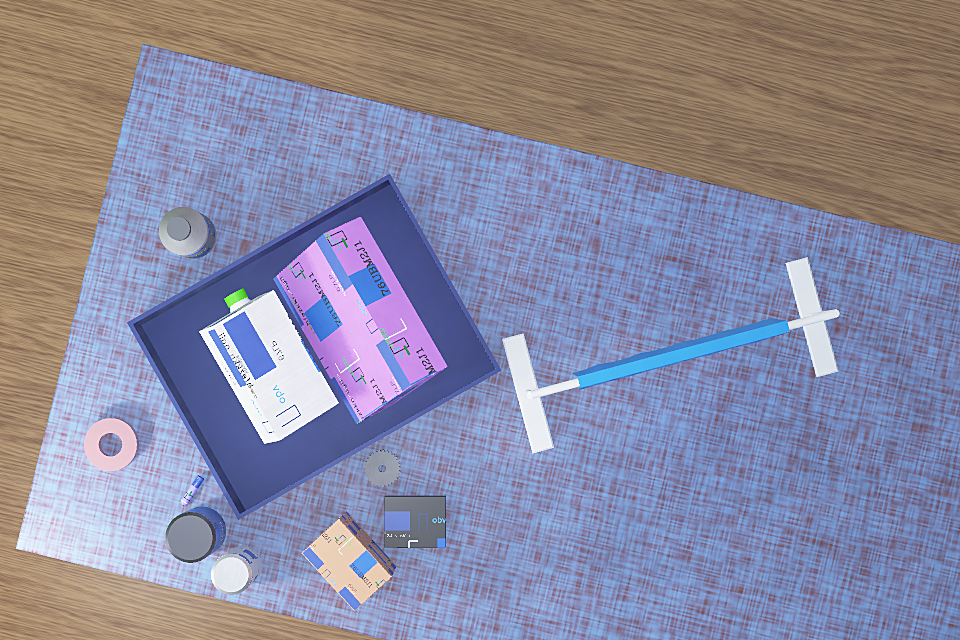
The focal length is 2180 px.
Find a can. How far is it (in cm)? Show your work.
Pixel: (236, 570)
Endpoints: (224, 554), (248, 586)
Size in the image = √((248 - 224)² + (586 - 554)²) = 40 px
Real size ≈ 5.2 cm
Distance = focal length × real size / size in the image = 2180 × 5.2 / 40 = 283.4 cm
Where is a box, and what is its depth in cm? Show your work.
Pixel: (350, 561)
Endpoints: (324, 532), (376, 589)
Size in the image = √((376 - 324)² + (589 - 532)²) = 77 px
Real size ≈ 9.9 cm
Distance = focal length × real size / size in the image = 2180 × 9.9 / 77 = 280.3 cm
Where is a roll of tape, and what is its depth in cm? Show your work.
Pixel: (96, 448)
Endpoints: (84, 444), (138, 444)
Size in the image = 138 - 84 = 54 px
Real size ≈ 7.3 cm
Distance = focal length × real size / size in the image = 2180 × 7.3 / 54 = 294.7 cm
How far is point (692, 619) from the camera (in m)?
2.95
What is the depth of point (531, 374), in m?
2.94
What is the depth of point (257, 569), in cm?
288.9
